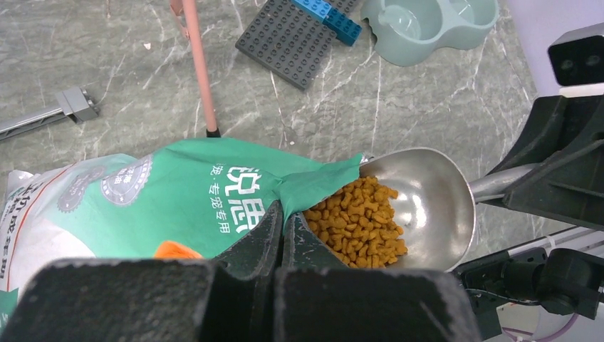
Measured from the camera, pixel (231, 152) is 182 millimetres away.
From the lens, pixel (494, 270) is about 531 millimetres away.
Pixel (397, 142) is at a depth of 544 millimetres.
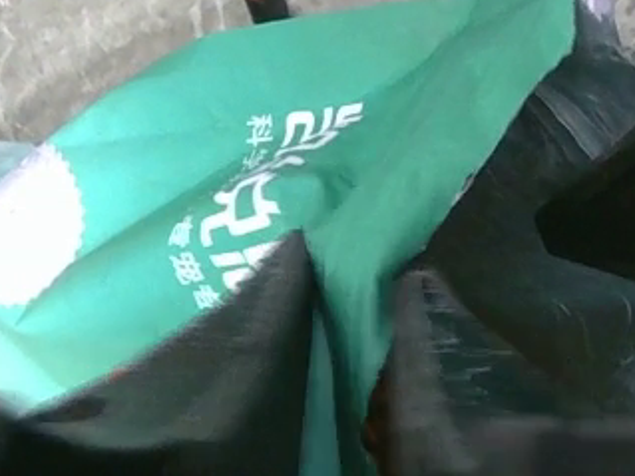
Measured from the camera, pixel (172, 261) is 173 millimetres away.
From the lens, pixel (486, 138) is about 133 millimetres away.
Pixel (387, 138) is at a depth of 153 millimetres.
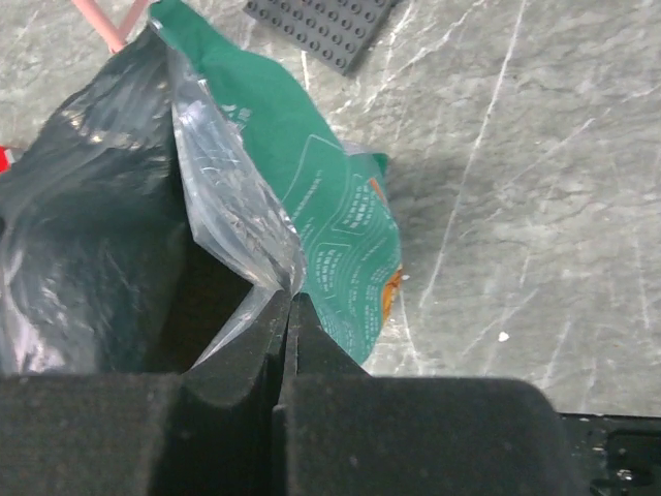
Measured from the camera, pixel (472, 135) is 423 millimetres away.
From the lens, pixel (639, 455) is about 405 millimetres away.
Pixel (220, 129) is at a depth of 138 millimetres.
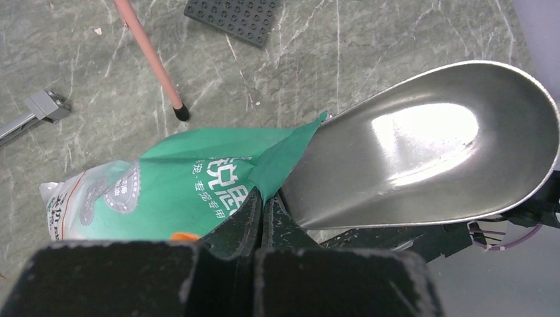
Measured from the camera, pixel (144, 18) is 435 millimetres away.
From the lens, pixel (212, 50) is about 455 millimetres away.
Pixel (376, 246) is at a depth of 499 millimetres.
